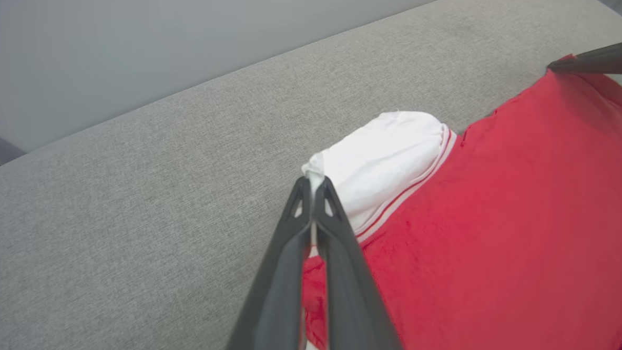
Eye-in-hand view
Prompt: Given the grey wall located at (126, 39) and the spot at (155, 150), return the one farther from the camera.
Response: Farther: the grey wall located at (126, 39)

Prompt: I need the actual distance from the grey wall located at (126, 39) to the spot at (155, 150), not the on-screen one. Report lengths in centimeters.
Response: Around 25.3 cm, point to point.

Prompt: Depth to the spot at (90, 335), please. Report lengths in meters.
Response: That's 0.150 m.

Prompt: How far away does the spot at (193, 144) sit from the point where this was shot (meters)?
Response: It's 0.213 m away.

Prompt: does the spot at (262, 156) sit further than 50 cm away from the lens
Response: No.

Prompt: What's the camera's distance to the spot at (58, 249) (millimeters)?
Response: It's roughly 169 mm from the lens.

